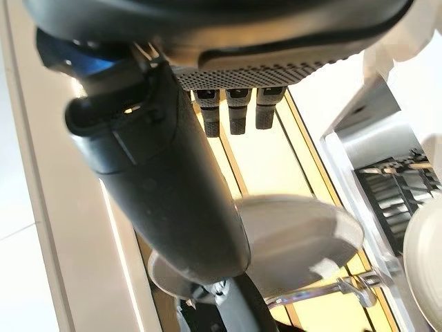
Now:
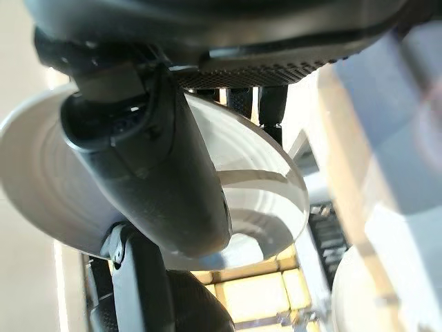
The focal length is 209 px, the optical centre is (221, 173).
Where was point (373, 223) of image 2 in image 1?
out of view
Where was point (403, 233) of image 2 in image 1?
out of view
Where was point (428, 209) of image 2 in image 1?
out of view
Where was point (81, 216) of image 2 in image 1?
hidden
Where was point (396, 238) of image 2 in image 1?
out of view
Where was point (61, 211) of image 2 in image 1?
hidden
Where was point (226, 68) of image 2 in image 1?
on the gripper
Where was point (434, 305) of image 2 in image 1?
out of view
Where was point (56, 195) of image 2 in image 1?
hidden
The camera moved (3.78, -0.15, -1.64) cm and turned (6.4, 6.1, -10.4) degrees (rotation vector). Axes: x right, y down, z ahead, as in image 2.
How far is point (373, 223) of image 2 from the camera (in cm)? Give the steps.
In image 1: out of view, so can't triangulate
Estimated depth: about 14.6 cm
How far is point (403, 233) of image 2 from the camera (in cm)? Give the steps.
In image 1: out of view, so can't triangulate
Estimated depth: about 11.8 cm
